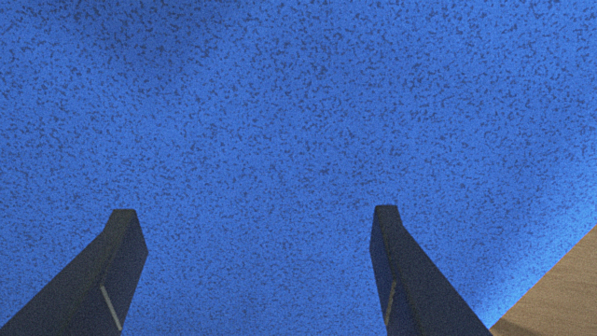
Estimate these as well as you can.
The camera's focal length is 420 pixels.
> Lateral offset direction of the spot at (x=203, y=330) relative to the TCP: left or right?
Left.
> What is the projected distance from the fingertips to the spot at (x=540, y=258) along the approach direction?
89 mm.
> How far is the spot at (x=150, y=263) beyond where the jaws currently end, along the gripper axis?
91 mm.
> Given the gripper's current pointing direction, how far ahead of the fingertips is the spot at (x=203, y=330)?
93 mm.
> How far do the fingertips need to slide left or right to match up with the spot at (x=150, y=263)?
Left: 78 mm.
